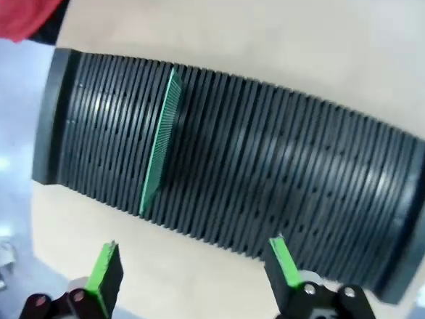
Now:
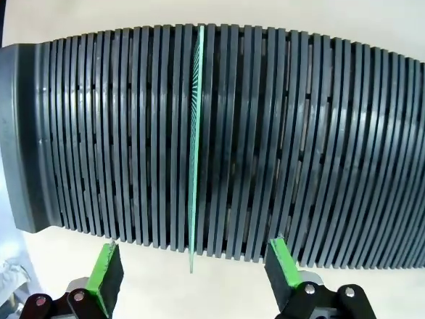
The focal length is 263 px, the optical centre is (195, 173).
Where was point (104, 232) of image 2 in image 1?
[95, 196]
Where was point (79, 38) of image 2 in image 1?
[112, 57]
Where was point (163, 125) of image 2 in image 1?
[152, 127]
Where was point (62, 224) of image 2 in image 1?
[67, 185]
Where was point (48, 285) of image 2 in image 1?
[38, 239]
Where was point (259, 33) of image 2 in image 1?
[226, 77]
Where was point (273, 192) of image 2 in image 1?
[217, 189]
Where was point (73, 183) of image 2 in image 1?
[83, 155]
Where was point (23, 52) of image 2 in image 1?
[72, 55]
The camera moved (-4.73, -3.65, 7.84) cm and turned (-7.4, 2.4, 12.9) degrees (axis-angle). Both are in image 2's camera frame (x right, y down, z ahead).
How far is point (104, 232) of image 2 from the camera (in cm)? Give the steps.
Match in image 1: (95, 196)
Lens distortion: too large to triangulate
Depth ≈ 22.4 cm
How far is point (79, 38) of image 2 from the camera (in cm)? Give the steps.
Match in image 1: (112, 57)
Lens distortion: too large to triangulate
Depth ≈ 17.7 cm
